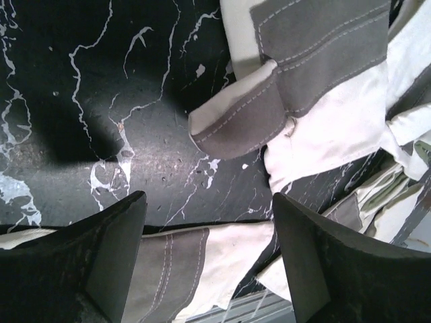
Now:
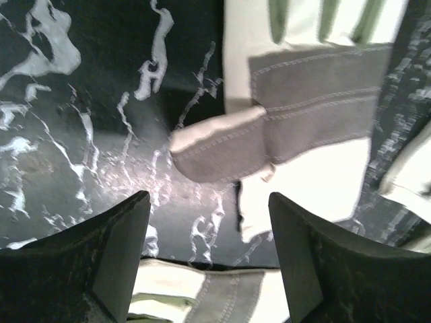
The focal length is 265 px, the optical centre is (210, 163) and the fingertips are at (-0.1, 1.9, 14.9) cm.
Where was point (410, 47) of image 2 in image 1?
out of view
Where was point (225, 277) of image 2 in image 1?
[155, 241]
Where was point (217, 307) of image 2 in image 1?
[148, 279]
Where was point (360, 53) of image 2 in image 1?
out of view
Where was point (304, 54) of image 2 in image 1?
out of view
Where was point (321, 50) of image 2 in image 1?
out of view
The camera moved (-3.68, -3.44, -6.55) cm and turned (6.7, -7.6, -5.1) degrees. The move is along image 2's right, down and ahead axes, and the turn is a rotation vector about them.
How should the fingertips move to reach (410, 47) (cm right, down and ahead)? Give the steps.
In image 1: out of view, so can't triangulate
Estimated depth ≈ 21.2 cm
Right of the camera ≈ 16.3 cm
Down from the camera ≈ -9.5 cm
From the fingertips = (right, down, depth) - fingertips = (16.3, -9.5, 21.2) - (-0.1, 1.9, 14.9) = (16.4, -11.4, 6.3) cm
Is that point where the fingertips would close? no
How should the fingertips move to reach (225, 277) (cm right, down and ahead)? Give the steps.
In image 1: (155, 241)
Lens distortion: small
Without the rotation = (155, 241) rotated by (-6.7, 7.6, 5.1) degrees = (181, 270)
Parallax in x = 181 - 225 = -44 px
Pixels from centre = 181 - 210 = -29 px
Depth = (focal length · move right - pixels from centre · move ahead) / parallax = (265 · (-3.68) - (-29) · (-6.55)) / (-44) = (-975.2 - 189.95) / (-44) = -1165.15 / (-44) = 26.5 cm
Right of the camera = (x - centre x) · depth / focal length = (225 - 210) · 26.5 / 265 = 1.5 cm
Down from the camera = (y - centre y) · depth / focal length = (277 - 163) · 26.5 / 265 = 11.4 cm
From the fingertips = (right, down, depth) - fingertips = (1.5, 11.4, 26.5) - (-0.1, 1.9, 14.9) = (1.6, 9.5, 11.6) cm
Is that point where the fingertips would close? no
